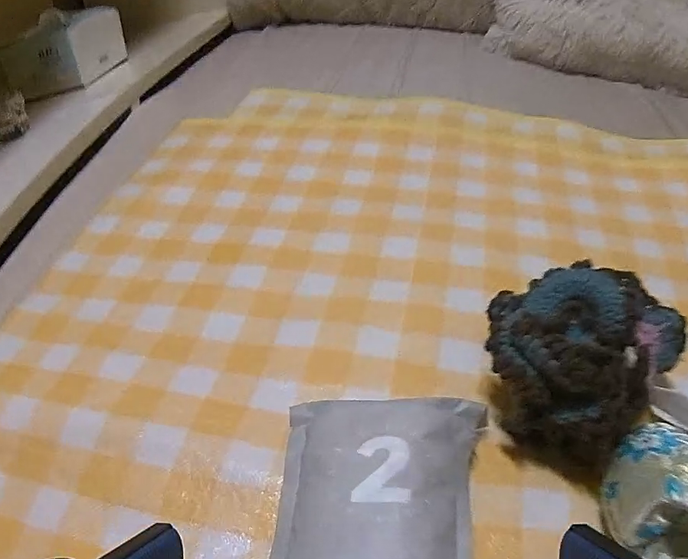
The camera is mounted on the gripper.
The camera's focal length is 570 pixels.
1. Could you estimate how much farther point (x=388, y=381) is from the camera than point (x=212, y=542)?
6.2 cm.
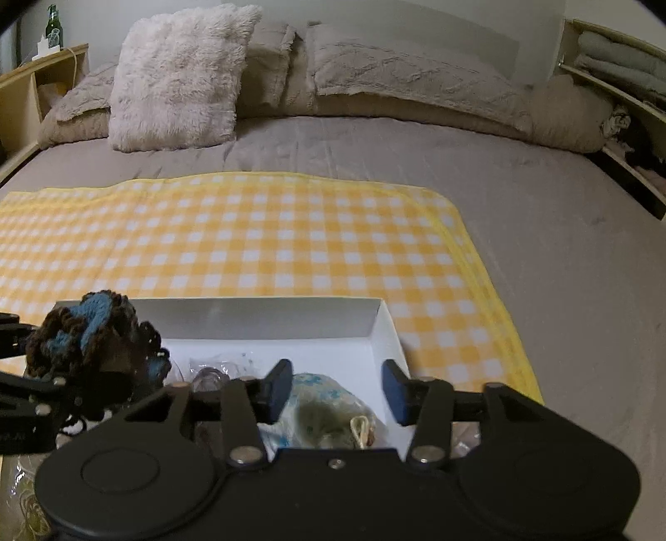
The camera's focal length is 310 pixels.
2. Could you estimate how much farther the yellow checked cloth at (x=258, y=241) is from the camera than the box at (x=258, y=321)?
10.8 cm.
